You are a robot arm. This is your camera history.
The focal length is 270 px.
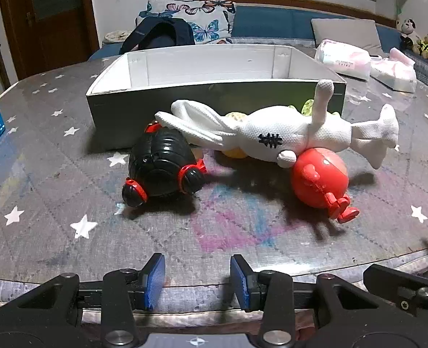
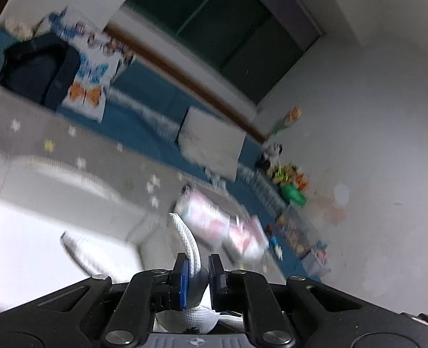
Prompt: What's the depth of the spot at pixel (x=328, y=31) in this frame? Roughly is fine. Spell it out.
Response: two hundred eighty-five centimetres

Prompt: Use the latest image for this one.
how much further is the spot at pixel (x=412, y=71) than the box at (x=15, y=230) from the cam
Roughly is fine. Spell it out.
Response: one hundred seventy-two centimetres

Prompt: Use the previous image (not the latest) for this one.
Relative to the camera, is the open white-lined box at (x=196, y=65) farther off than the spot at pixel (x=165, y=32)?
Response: no

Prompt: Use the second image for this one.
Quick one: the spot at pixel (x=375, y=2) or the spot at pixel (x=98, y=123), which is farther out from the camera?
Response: the spot at pixel (x=375, y=2)

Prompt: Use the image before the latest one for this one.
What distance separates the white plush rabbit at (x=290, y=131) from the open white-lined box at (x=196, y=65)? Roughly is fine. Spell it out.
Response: twenty-seven centimetres

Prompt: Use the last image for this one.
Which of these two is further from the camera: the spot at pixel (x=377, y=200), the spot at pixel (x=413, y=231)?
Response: the spot at pixel (x=377, y=200)

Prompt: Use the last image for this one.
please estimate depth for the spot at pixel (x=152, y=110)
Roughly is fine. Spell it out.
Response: two hundred centimetres

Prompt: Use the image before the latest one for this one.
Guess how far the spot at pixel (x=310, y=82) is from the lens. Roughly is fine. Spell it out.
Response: twenty-six centimetres

